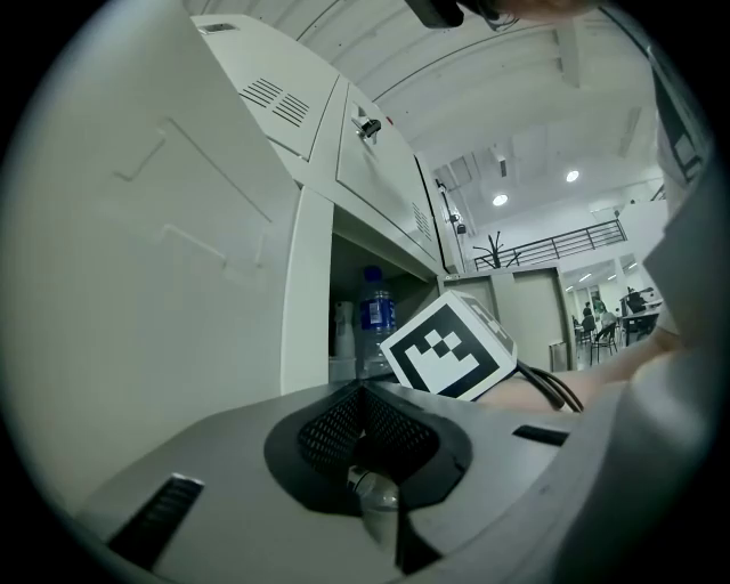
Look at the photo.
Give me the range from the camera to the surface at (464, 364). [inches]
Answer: 3.5 inches
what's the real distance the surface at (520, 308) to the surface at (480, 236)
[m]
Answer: 6.120 meters
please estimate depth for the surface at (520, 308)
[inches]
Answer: 9.7 inches
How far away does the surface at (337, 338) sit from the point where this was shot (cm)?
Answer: 40.8 centimeters
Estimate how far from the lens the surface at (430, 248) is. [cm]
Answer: 31.0 centimeters
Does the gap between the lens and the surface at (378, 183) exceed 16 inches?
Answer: no
